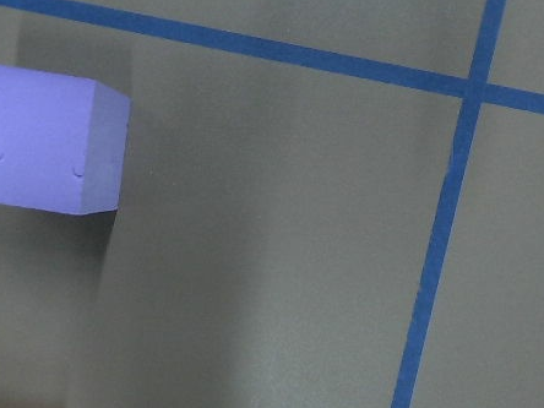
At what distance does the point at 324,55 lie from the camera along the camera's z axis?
0.303 metres

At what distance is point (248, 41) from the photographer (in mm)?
303

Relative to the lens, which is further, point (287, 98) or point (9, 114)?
point (287, 98)

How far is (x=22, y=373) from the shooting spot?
1.025 ft

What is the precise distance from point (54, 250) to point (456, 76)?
23.7 centimetres

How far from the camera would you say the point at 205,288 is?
1.016ft

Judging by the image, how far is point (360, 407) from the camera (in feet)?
1.024

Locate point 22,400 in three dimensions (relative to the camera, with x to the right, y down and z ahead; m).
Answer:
(-0.141, 0.111, 0.313)

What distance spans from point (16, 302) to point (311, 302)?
164 mm

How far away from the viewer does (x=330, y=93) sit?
0.998 feet

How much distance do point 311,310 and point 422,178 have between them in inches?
3.67

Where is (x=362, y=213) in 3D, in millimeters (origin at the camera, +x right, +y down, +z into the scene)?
(49, 5, 307)

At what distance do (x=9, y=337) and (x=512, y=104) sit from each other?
0.303 meters

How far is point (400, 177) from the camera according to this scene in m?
0.306

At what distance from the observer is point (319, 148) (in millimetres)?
306

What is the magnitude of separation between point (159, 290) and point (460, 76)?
198mm

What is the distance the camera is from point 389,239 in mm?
308

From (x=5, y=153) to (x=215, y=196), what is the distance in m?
0.107

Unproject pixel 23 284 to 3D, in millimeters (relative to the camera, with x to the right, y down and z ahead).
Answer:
(-138, 45, 310)
